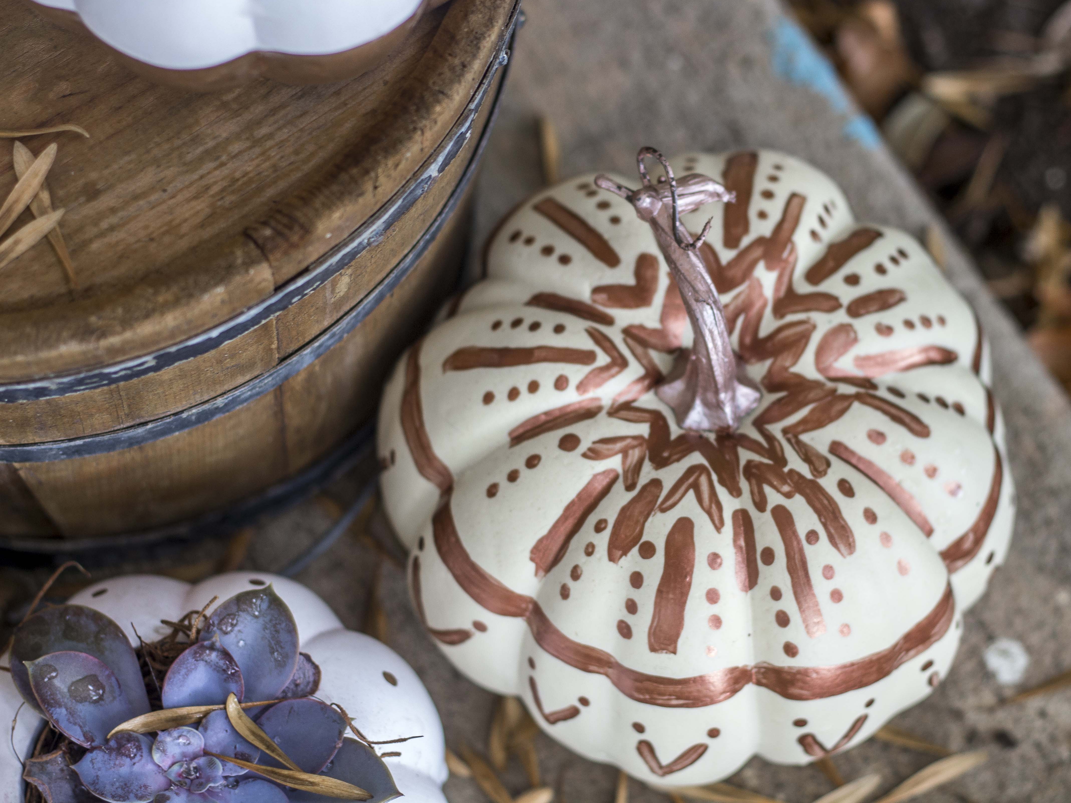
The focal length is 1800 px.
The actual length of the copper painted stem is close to 3.5 inches.
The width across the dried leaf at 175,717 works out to 0.2 inches.
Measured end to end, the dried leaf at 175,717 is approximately 2.0 inches.
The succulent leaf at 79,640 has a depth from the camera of 21.2 inches.
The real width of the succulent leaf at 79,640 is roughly 1.3 inches.
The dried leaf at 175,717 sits 21.0 inches from the camera.
